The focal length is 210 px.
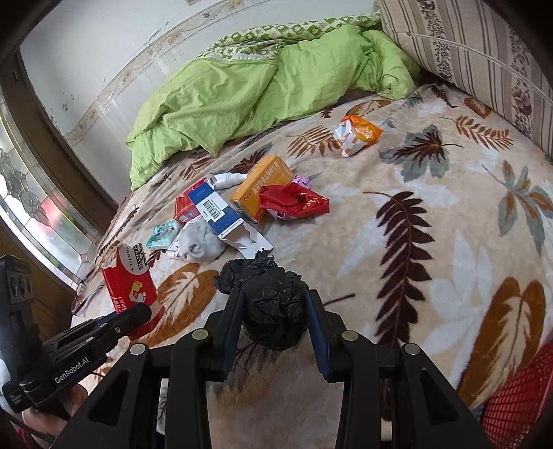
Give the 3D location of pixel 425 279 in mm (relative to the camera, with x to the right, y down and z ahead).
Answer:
(127, 34, 142)

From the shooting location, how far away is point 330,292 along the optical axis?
0.178 meters

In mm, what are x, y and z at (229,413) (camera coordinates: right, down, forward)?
(-39, 156, 138)

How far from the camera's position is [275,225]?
0.274m

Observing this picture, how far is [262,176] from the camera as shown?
0.952 ft

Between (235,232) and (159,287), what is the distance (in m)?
0.157

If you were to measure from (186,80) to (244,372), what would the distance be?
28.71 inches

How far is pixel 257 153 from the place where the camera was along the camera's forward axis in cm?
44.3

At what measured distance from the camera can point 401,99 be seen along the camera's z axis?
378 mm

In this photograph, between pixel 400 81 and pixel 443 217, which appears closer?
pixel 443 217

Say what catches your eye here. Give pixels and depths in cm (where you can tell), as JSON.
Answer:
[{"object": "crumpled black plastic wad", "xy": [273, 304], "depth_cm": 11.2}, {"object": "window", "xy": [31, 193]}, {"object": "red wrapper", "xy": [297, 202], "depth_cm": 25.4}, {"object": "orange wrapper", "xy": [358, 133], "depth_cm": 27.5}, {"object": "orange box", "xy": [259, 183], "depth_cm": 28.6}, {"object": "blue-white box", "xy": [216, 211], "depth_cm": 25.9}]

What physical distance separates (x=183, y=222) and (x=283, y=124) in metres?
0.380

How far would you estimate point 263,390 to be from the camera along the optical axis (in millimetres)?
144

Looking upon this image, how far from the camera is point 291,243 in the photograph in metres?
0.240

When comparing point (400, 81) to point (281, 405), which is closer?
point (281, 405)

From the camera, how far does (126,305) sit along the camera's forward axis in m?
0.144

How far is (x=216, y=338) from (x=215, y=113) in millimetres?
591

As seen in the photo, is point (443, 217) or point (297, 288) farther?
point (443, 217)
